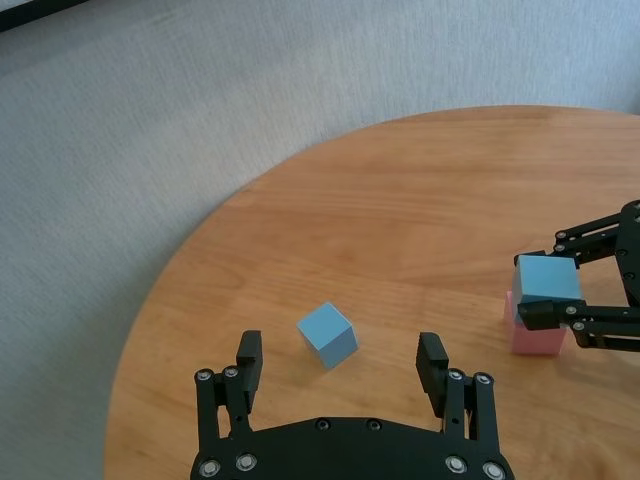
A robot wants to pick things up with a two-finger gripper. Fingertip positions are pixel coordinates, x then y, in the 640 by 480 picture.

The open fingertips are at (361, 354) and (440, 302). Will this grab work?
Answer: No

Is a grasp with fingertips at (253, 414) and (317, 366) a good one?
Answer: No

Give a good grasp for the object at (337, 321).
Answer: [[302, 363], [357, 321]]

